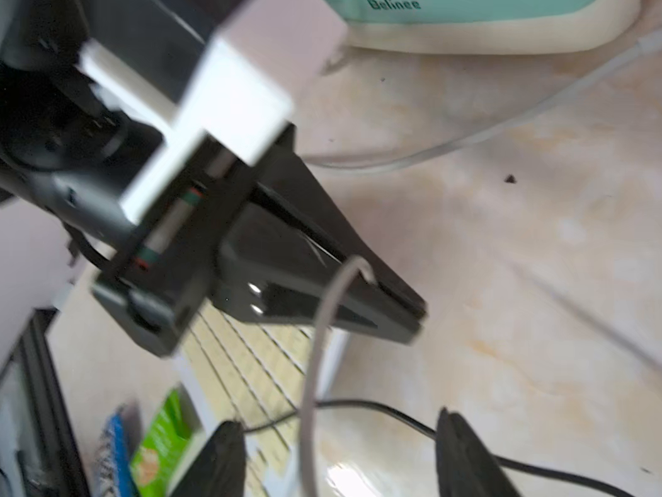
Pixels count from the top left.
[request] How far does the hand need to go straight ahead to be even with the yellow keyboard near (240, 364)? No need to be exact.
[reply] 21 cm forward.
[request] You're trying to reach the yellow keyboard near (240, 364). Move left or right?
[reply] For the yellow keyboard near (240, 364), it's left.
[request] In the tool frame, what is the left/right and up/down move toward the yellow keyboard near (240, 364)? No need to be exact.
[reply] Go 9 cm left and 20 cm down.
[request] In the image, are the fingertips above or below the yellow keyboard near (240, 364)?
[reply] In the image, the fingertips are below the yellow keyboard near (240, 364).
